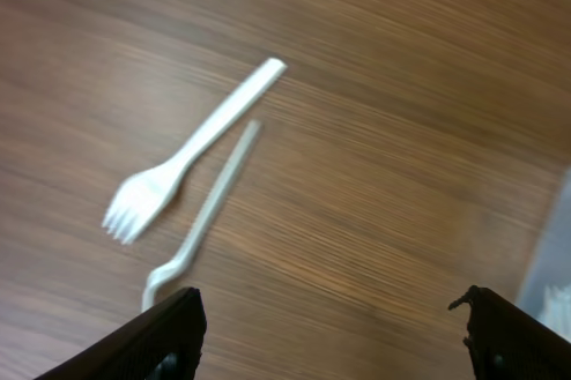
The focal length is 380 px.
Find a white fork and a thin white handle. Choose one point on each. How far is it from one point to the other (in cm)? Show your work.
White fork: pixel (147, 190), depth ≈ 25.0 cm
Thin white handle: pixel (237, 103), depth ≈ 26.9 cm
Difference in the image plane ≈ 8.3 cm
Depth difference = 26.9 - 25.0 = 1.9 cm
Total distance = √(difference in the image plane² + depth difference²) = √(8.3² + 1.9²) = 8.5 cm
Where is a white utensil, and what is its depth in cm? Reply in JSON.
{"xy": [175, 266], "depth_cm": 25.9}
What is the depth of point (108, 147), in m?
0.263
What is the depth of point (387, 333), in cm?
27.3
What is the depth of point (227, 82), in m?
0.271
